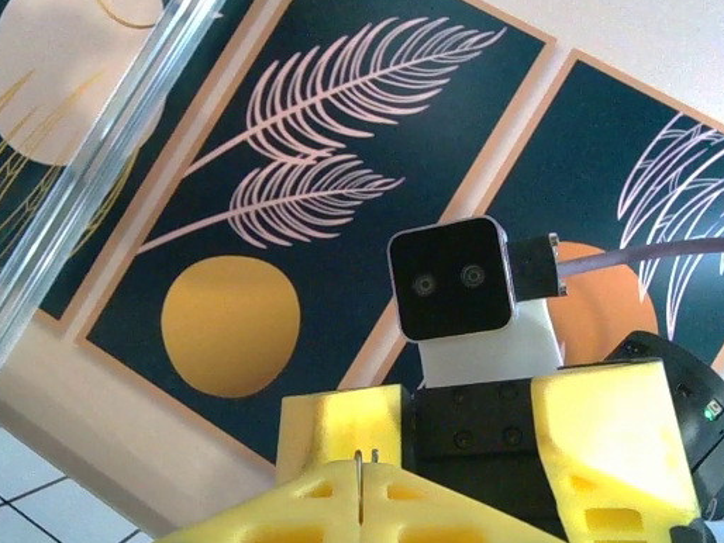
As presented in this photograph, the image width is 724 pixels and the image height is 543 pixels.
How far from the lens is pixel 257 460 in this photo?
0.667 meters

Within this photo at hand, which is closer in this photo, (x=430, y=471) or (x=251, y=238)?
(x=430, y=471)

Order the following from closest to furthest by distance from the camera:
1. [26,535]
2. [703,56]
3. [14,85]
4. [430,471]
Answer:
[430,471], [26,535], [14,85], [703,56]

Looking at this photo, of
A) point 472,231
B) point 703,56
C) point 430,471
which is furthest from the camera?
point 703,56

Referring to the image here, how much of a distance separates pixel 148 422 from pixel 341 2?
1.916 ft

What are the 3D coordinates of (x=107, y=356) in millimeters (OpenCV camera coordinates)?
(-324, 108, 696)

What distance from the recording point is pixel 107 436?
684 millimetres

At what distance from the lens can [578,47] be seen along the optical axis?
26.89 inches

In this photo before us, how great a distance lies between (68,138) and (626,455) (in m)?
0.714

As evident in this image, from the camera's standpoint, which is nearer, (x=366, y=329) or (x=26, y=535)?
(x=26, y=535)

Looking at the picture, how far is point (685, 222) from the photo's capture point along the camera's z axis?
2.141 feet

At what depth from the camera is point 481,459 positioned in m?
0.178

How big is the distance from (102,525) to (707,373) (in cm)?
56.0

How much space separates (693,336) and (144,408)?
2.169 feet

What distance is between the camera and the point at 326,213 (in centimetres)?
69.1

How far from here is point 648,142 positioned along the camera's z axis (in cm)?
66.5

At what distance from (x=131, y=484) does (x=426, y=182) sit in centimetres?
52.2

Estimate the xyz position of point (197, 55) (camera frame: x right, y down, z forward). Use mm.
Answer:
(-213, -280, 723)

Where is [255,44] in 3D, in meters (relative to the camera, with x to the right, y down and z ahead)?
(-0.137, -0.292, 0.718)

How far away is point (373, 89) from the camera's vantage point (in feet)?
2.297

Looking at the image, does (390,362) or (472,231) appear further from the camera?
(390,362)

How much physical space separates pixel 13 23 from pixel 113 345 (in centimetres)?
37.4

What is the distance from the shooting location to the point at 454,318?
19.9cm
